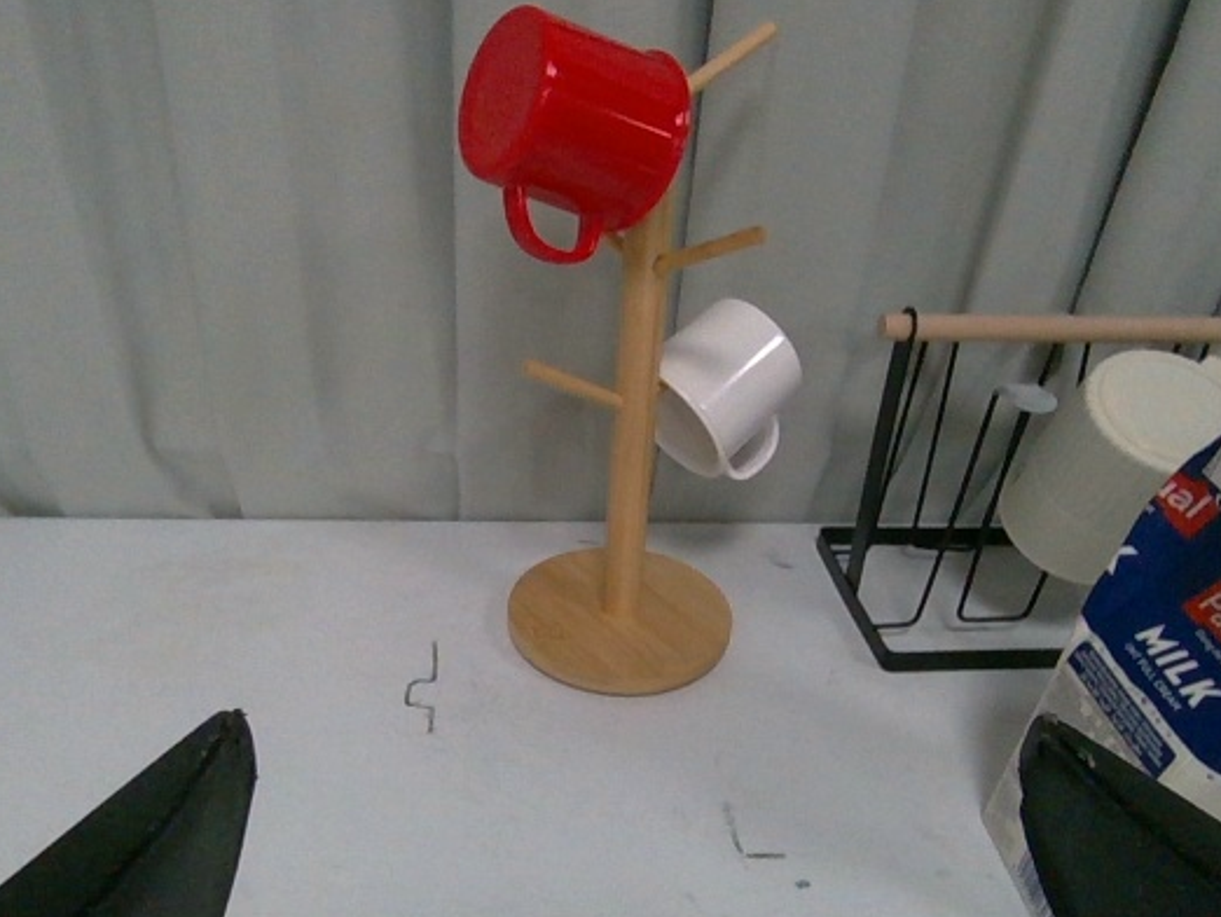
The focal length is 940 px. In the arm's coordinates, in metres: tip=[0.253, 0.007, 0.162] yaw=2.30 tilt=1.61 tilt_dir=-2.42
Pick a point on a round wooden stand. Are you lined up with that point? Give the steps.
Round wooden stand: pixel (644, 651)
Going straight down, the gripper lands: below the image
Error right in the image ≈ 0.061 m
Error up in the image ≈ 0.333 m
Image right, in the arm's axes = (cos(yaw), sin(yaw)) = (cos(2.30), sin(2.30)) = (-0.666, 0.746)
Image up, in the arm's axes = (-sin(yaw), cos(yaw)) = (-0.746, -0.666)
Move = error right × image right + error up × image up = 0.061 × (-0.666, 0.746) + 0.333 × (-0.746, -0.666) = (-0.289, -0.176) m
New position = tip + move = (0.253, 0.007) + (-0.289, -0.176) = (-0.036, -0.169) m
Length of the move = √((-0.289)² + (-0.176)²) = 0.338 m
Lined up (within 0.02 m)? 0.338 ≥ 0.02, so no
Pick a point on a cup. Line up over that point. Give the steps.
Cup: pixel (728, 370)
Going straight down, the gripper lands: below the image
Error right in the image ≈ 0.094 m
Error up in the image ≈ 0.368 m
Image right, in the arm's axes = (cos(yaw), sin(yaw)) = (cos(2.30), sin(2.30)) = (-0.666, 0.746)
Image up, in the arm's axes = (-sin(yaw), cos(yaw)) = (-0.746, -0.666)
Move = error right × image right + error up × image up = 0.094 × (-0.666, 0.746) + 0.368 × (-0.746, -0.666) = (-0.337, -0.175) m
New position = tip + move = (0.253, 0.007) + (-0.337, -0.175) = (-0.084, -0.168) m
Length of the move = √((-0.337)² + (-0.175)²) = 0.380 m
Lined up already (within 0.02 m)? 0.380 ≥ 0.02, so no
